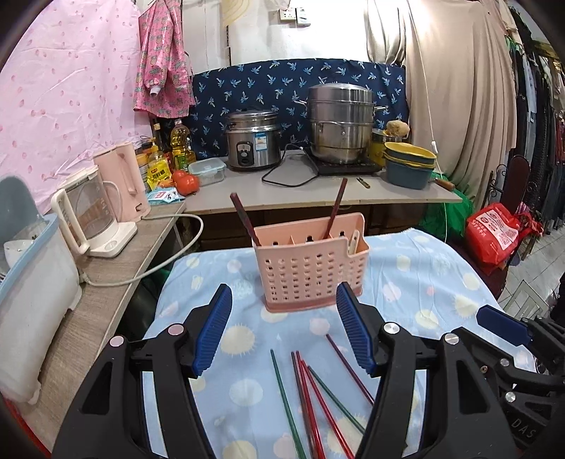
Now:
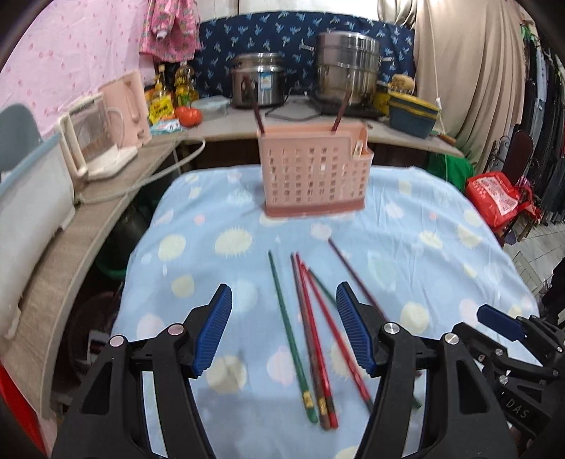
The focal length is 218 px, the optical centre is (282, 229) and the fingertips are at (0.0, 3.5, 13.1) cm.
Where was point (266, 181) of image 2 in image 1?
[265, 283]
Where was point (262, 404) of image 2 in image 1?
out of view
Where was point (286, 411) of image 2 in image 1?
out of view
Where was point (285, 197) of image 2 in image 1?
[284, 296]
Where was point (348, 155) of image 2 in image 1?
[344, 255]
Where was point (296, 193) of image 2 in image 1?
[294, 292]
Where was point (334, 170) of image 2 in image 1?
[331, 270]
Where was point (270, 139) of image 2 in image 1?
[266, 249]
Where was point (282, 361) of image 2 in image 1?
[285, 445]
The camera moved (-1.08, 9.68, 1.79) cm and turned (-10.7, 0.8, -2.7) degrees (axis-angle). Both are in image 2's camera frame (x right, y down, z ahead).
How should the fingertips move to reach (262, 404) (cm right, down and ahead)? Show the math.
Match in image 1: out of view, so can't triangulate
Depth ~ 16.9 cm
Right of the camera ~ -2.1 cm
Down from the camera ~ 18.0 cm
From the fingertips = (right, down, depth) - fingertips = (-2.1, 18.0, 16.9) - (0.0, 3.5, 13.1) = (-2.1, 14.5, 3.8) cm
Would closing now pinch that exact spot? no
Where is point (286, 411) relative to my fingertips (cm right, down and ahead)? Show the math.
Match in image 1: out of view, so can't triangulate
Depth ~ 16.3 cm
Right of the camera ~ 0.4 cm
Down from the camera ~ 18.5 cm
From the fingertips = (right, down, depth) - fingertips = (0.4, 18.5, 16.3) - (0.0, 3.5, 13.1) = (0.4, 15.0, 3.2) cm
Would closing now pinch that exact spot? no
